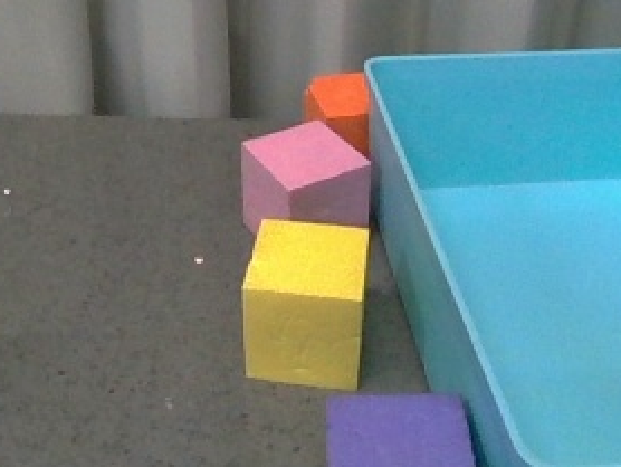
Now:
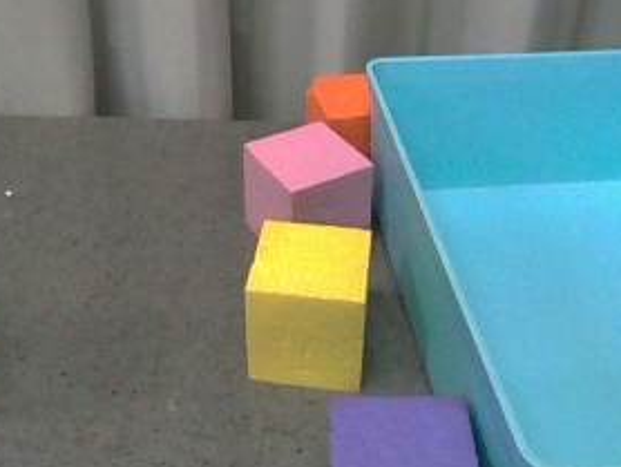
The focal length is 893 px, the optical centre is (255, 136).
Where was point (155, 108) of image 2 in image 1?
[153, 107]
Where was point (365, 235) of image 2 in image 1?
[362, 234]
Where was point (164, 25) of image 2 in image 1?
[162, 24]
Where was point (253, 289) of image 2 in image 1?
[251, 287]
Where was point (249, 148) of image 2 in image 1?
[247, 147]
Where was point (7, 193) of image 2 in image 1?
[5, 191]
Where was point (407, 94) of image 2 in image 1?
[405, 93]
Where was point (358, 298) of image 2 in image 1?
[355, 296]
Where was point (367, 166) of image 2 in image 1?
[365, 164]
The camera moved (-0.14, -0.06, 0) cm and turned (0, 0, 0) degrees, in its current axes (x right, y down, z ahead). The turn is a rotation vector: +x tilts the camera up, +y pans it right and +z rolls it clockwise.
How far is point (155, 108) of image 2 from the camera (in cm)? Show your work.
Same point in image 1: (153, 107)
Lens distortion: small
With the camera's turn undone = (153, 107) rotated by (0, 0, 0) degrees = (153, 107)
Disparity in x = 153 - 155 = -2 px, too small to triangulate
Estimated depth ≈ 72.8 cm
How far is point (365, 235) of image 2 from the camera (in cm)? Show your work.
Same point in image 1: (362, 234)
Lens distortion: small
With the camera's turn undone = (362, 234) rotated by (0, 0, 0) degrees = (362, 234)
Disparity in x = 362 - 365 = -3 px, too small to triangulate
Estimated depth ≈ 46.6 cm
